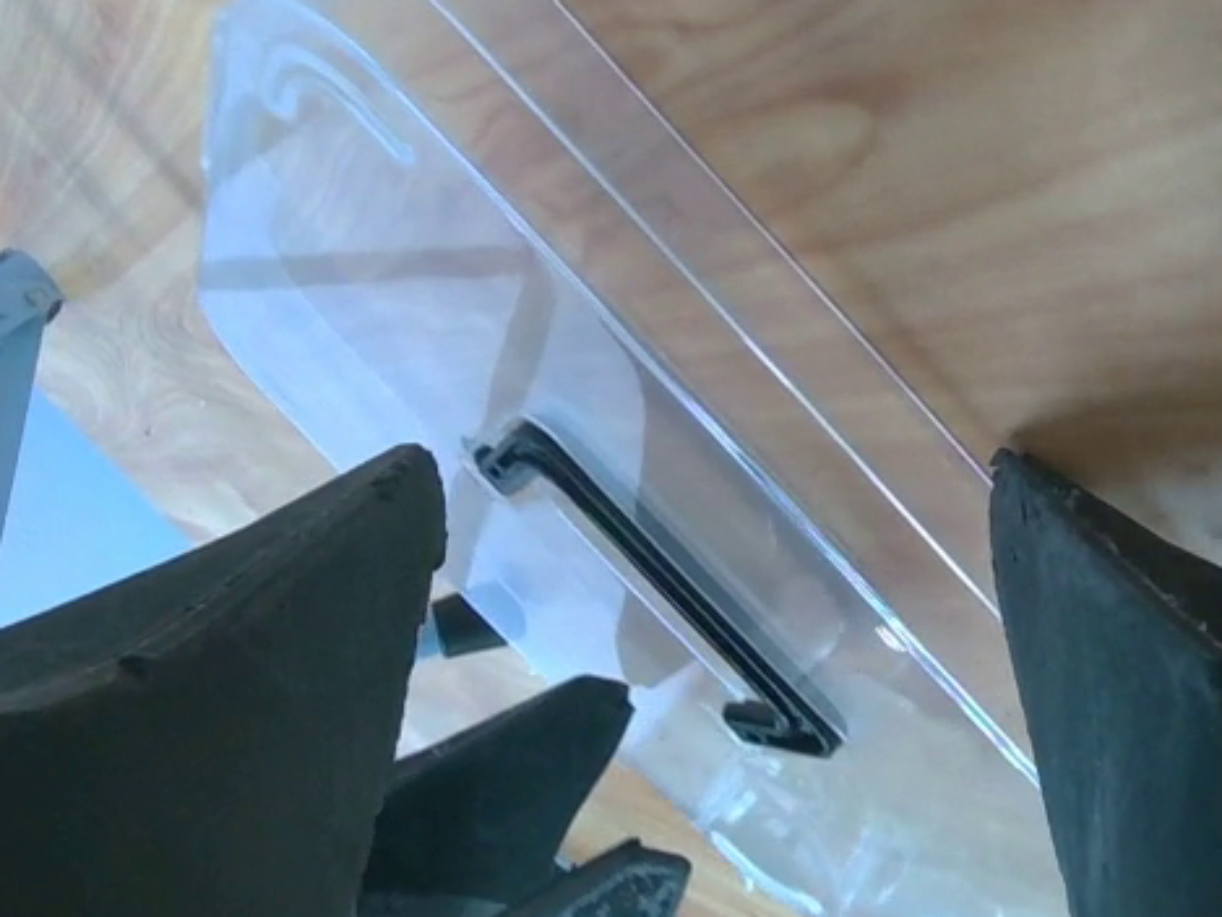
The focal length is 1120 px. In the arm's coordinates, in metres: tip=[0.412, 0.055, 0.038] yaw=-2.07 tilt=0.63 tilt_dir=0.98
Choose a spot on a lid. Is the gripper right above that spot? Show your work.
Lid: pixel (689, 498)
Where the gripper would land: (816, 367)
Gap right in the picture ≈ -0.020 m
Gap up in the picture ≈ -0.039 m
Picture right, in the arm's axes = (cos(yaw), sin(yaw)) = (cos(-2.07), sin(-2.07)) = (-0.479, -0.878)
Picture up, in the arm's axes = (-sin(yaw), cos(yaw)) = (0.878, -0.479)
Move = gap right × picture right + gap up × picture up = -0.020 × (-0.479, -0.878) + (-0.039) × (0.878, -0.479) = (-0.025, 0.036) m
Target = tip + move = (0.412, 0.055) + (-0.025, 0.036) = (0.387, 0.091) m
Length of the move = √((-0.025)² + 0.036²) = 0.044 m
Lined up (within 0.02 m)? 0.044 ≥ 0.02, so no
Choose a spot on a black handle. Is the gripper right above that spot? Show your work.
Black handle: pixel (704, 603)
Where the gripper would land: (816, 367)
Gap right in the picture ≈ -0.012 m
Gap up in the picture ≈ -0.055 m
Picture right, in the arm's axes = (cos(yaw), sin(yaw)) = (cos(-2.07), sin(-2.07)) = (-0.479, -0.878)
Picture up, in the arm's axes = (-sin(yaw), cos(yaw)) = (0.878, -0.479)
Move = gap right × picture right + gap up × picture up = -0.012 × (-0.479, -0.878) + (-0.055) × (0.878, -0.479) = (-0.043, 0.037) m
Target = tip + move = (0.412, 0.055) + (-0.043, 0.037) = (0.369, 0.092) m
Length of the move = √((-0.043)² + 0.037²) = 0.057 m
Lined up (within 0.02 m)? 0.057 ≥ 0.02, so no
